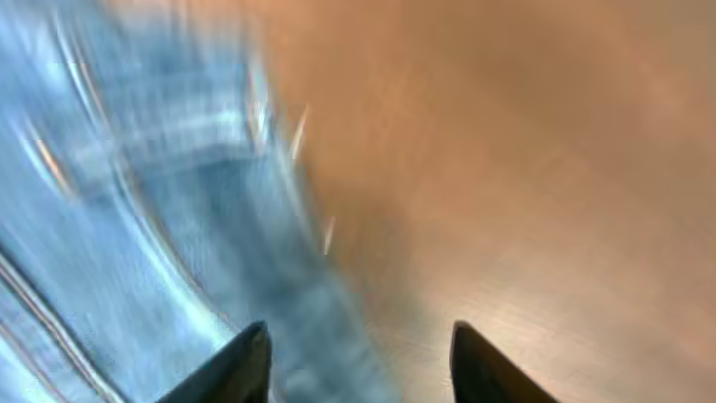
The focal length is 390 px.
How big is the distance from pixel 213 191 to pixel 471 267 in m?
0.135

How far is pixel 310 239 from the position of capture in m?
0.171

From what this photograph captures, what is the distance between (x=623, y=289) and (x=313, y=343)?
215 mm

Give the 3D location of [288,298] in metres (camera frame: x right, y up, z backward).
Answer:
(-0.030, -0.042, -0.169)

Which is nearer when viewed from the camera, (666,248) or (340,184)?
(340,184)

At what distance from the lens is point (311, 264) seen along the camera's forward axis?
0.564 ft

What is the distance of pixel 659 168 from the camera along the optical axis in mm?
265

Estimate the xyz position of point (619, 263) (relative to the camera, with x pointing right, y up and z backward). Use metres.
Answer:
(0.174, -0.041, -0.253)

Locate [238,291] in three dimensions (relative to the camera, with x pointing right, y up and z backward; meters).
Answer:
(-0.049, -0.037, -0.161)

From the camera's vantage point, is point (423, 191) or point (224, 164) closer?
point (224, 164)

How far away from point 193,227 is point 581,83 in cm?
23.1

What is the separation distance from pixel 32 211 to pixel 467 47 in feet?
0.652

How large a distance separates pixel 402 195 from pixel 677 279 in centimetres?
24.0

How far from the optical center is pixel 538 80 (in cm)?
21.8

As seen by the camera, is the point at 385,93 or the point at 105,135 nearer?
the point at 105,135

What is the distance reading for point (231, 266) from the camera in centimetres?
15.9

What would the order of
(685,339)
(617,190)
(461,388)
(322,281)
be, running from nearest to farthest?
(461,388), (322,281), (617,190), (685,339)

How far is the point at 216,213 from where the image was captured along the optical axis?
15.6 centimetres

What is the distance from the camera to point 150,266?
0.485ft

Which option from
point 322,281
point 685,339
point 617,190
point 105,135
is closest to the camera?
point 105,135

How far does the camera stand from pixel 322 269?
0.571 ft

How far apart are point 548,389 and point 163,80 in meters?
0.262

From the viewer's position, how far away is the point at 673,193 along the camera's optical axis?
272 millimetres
